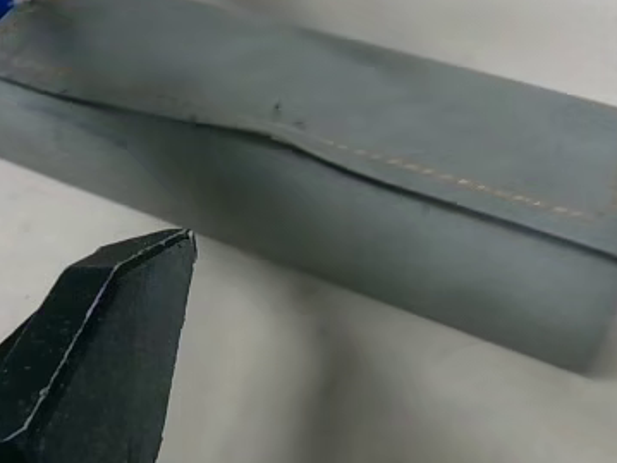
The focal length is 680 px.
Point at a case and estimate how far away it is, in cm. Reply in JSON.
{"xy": [313, 160], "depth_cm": 12.8}
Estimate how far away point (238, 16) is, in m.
0.161
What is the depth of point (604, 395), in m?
0.124
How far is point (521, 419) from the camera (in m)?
0.121
